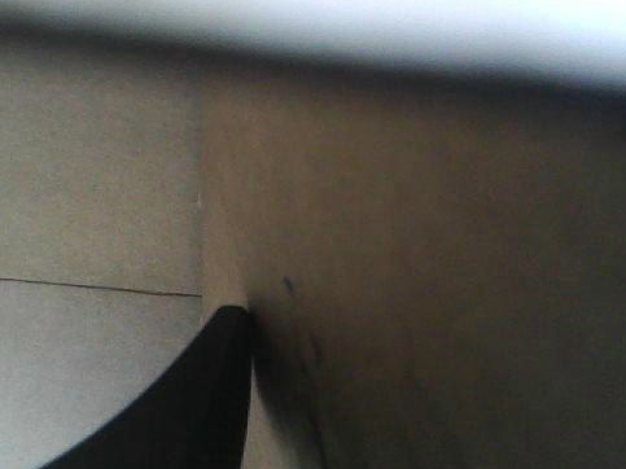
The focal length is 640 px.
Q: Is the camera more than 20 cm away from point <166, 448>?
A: no
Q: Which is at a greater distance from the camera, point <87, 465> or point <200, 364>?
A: point <200, 364>
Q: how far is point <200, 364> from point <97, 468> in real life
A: 2.7 cm
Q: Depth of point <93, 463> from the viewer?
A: 7.1 cm
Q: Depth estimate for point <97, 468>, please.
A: 7.0 cm
